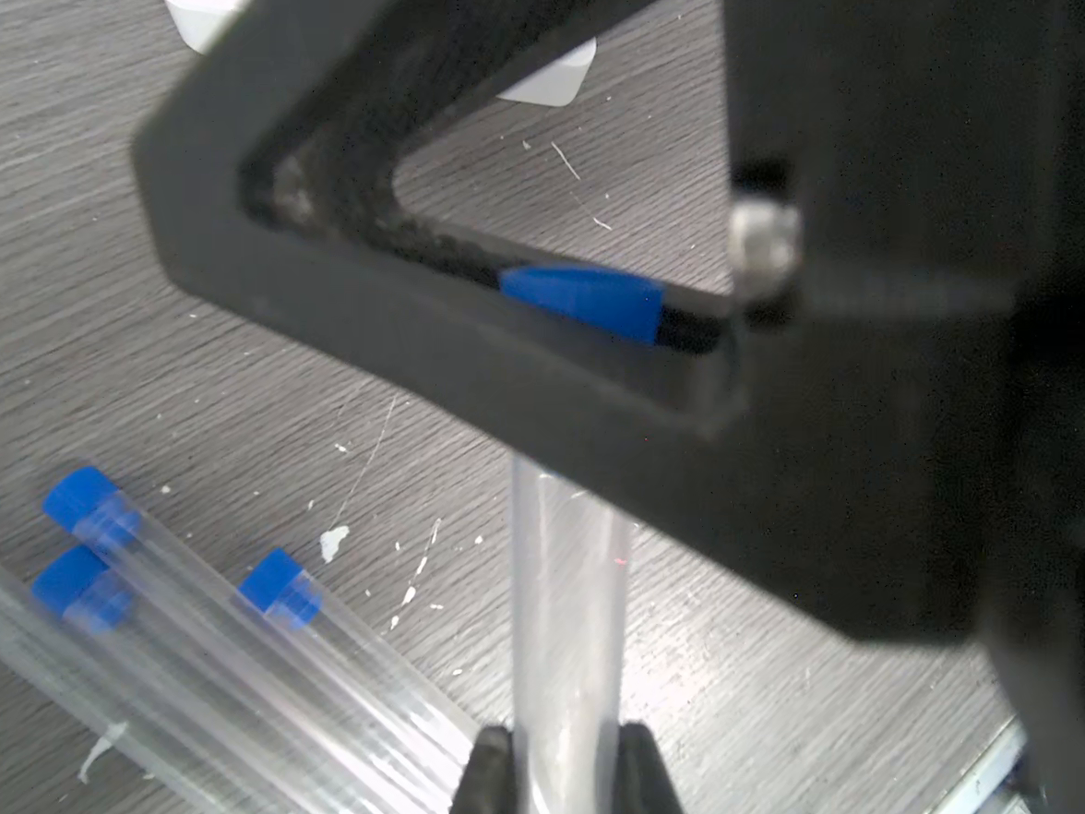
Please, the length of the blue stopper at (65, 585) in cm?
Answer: 2.3 centimetres.
